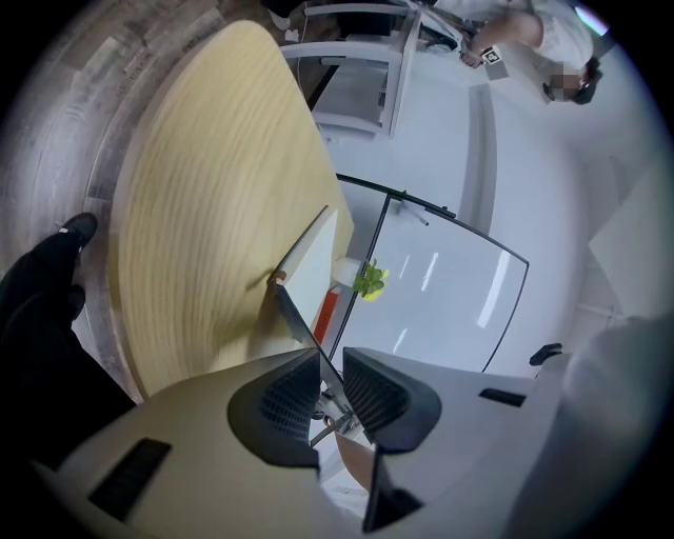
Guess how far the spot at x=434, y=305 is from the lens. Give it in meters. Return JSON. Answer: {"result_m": 0.661}
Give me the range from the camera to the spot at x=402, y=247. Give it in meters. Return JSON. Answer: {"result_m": 0.666}
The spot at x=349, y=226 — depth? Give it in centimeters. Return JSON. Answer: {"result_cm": 49.8}
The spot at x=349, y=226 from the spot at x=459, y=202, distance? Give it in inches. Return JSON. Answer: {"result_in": 37.5}
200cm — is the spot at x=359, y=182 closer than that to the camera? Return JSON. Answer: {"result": true}
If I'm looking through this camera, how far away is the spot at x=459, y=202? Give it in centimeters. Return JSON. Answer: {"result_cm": 88.1}
